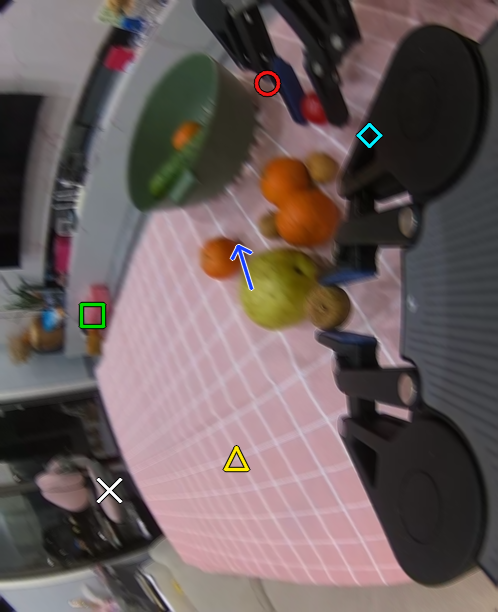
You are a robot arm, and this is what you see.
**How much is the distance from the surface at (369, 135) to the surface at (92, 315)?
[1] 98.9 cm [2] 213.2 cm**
2

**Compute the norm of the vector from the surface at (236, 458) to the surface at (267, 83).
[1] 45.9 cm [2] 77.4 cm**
1

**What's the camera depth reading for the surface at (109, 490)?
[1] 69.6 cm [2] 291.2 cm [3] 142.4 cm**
3

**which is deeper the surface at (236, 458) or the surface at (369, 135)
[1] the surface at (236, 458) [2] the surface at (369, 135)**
1

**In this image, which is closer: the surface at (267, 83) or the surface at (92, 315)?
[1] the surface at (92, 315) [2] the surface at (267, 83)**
2

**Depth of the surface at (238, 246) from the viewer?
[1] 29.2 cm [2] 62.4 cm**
1

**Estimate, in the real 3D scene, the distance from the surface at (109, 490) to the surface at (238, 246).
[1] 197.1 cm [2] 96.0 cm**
1

